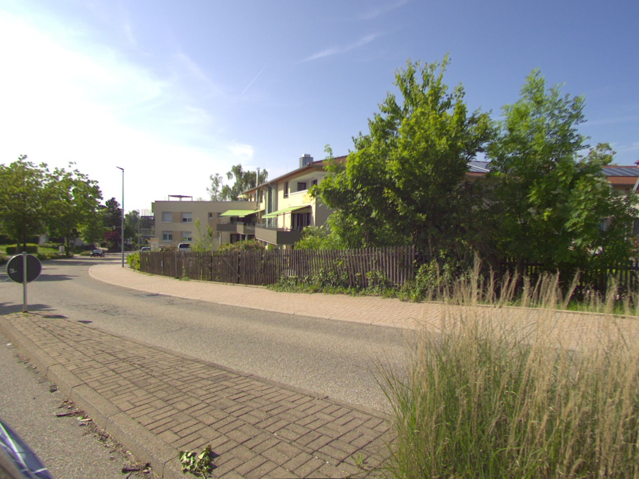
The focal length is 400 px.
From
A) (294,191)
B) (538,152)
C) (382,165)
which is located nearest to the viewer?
(538,152)

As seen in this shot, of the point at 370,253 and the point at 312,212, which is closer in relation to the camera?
the point at 370,253

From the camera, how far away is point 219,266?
611 inches

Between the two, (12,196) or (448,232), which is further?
(12,196)

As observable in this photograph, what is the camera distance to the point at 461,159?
9.60 metres

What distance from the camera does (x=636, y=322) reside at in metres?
6.30

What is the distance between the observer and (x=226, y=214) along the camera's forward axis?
57271 millimetres

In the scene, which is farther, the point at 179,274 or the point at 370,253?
the point at 179,274

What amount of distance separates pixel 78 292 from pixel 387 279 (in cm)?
1141

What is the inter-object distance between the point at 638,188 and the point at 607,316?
318cm

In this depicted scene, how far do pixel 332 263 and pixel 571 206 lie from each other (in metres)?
5.86

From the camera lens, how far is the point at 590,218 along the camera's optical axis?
7.47 meters

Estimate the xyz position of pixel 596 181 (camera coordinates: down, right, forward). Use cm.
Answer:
(-114, 557, 797)

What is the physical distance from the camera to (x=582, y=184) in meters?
7.46

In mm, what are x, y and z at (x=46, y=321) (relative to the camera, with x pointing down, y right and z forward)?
(1456, -4975, 7298)

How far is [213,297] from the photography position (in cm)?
1147

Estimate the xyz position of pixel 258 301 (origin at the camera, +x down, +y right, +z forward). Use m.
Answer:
(1.60, -1.59, 10.50)

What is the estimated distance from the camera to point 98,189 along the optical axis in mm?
63060

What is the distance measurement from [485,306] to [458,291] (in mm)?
1035

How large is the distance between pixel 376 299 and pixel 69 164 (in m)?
66.7

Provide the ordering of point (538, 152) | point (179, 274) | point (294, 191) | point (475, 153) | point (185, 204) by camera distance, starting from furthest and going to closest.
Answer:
point (185, 204) → point (294, 191) → point (179, 274) → point (475, 153) → point (538, 152)

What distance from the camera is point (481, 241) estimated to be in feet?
28.5

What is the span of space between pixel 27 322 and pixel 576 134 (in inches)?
449
